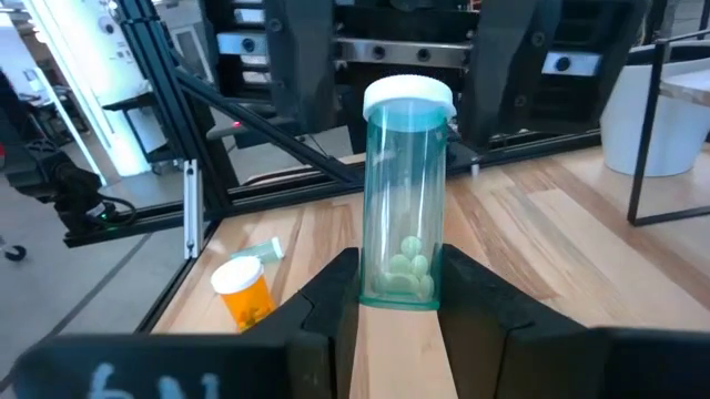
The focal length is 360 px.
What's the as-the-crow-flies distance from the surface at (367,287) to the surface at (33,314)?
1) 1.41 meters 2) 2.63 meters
2

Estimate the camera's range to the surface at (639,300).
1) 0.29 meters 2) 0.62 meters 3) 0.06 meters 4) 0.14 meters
1

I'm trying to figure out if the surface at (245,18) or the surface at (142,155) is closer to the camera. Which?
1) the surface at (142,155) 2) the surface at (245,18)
2

